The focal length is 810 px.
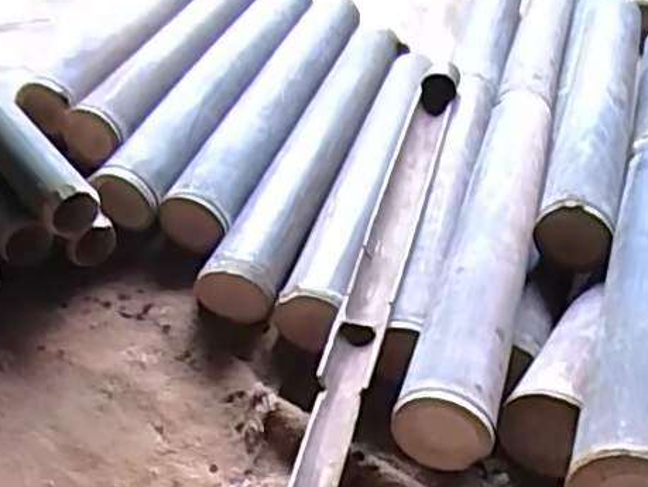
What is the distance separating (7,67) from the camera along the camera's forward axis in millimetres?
1051

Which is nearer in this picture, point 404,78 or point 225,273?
point 225,273

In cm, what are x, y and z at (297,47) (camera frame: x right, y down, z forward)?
(-3.6, -26.2, 107.6)

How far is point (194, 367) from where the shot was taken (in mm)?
753

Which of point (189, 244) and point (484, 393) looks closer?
point (484, 393)

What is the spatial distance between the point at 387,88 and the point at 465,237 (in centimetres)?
35.9

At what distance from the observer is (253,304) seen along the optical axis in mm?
774

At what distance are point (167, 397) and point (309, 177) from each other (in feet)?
0.97

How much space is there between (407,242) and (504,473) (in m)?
0.24

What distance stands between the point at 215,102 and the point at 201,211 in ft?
0.71

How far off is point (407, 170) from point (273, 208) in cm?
17.3

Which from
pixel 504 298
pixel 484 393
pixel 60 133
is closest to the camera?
pixel 484 393

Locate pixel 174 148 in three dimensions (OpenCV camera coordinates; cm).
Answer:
(-16.4, -10.4, 87.7)

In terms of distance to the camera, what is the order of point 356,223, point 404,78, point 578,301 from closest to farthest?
point 578,301 < point 356,223 < point 404,78

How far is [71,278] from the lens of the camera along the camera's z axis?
2.584 feet

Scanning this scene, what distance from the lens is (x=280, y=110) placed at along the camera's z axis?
94.5cm

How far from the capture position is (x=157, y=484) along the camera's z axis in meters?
0.66

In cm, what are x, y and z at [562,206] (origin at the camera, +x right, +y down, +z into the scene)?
(22.7, -3.5, 78.5)

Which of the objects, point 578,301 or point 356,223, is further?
point 356,223

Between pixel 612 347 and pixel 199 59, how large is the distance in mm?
627

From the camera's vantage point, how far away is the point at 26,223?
0.76 meters

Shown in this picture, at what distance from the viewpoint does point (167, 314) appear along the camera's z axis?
0.79 meters

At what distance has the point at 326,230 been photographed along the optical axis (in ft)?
2.64
